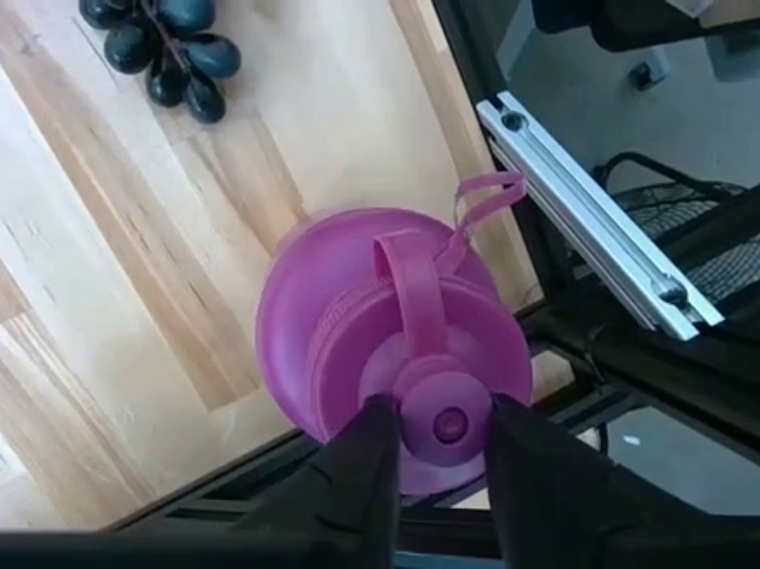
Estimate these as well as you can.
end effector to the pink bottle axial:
6 mm.
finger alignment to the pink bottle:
10 mm to the left, 12 mm up.
